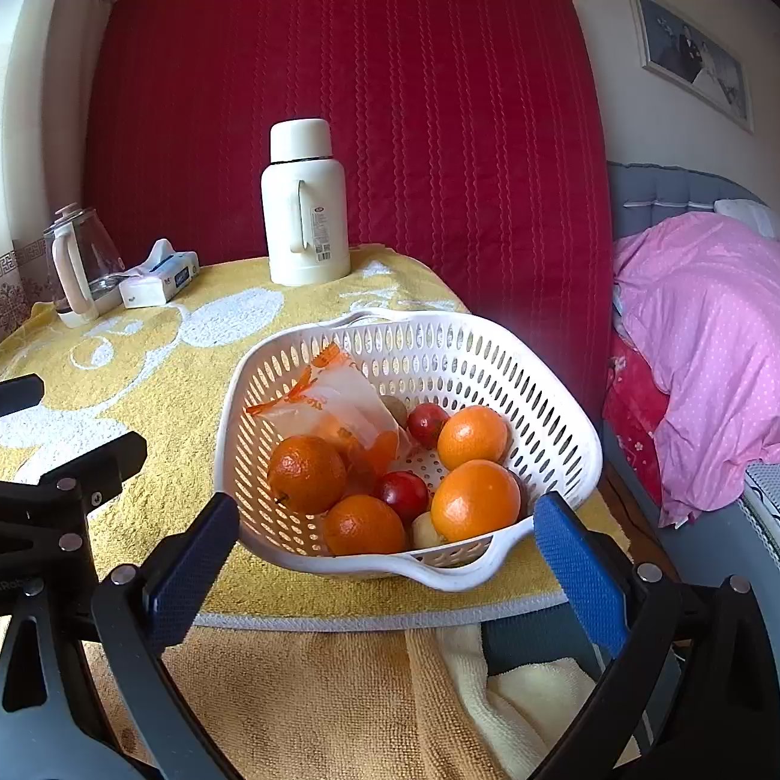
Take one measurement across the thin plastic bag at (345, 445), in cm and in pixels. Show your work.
True span: about 7.1 cm
Edge pixels: (297, 382), (373, 481)
Span in pixels = sqrt((373 - 297)^2 + (481 - 382)^2) = 125 px
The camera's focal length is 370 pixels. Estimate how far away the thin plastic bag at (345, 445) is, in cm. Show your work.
Depth = focal length * true span / span in pixels = 370 * 7.1 / 125 = 21.0 cm
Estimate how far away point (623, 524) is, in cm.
90.9
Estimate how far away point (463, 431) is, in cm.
20.3
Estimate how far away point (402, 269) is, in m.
0.56
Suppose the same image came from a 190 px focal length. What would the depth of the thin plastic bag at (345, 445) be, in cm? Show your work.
Depth = focal length * true span / span in pixels = 190 * 7.1 / 125 = 10.8 cm
